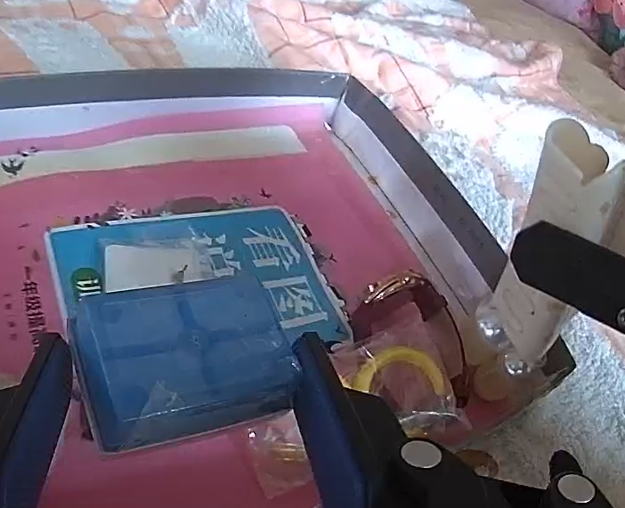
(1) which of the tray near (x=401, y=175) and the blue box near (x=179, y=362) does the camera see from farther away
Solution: It would be the tray.
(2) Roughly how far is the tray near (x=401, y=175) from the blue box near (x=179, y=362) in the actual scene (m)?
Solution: 0.244 meters or so.
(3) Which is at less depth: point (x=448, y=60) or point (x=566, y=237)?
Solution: Should be point (x=566, y=237).
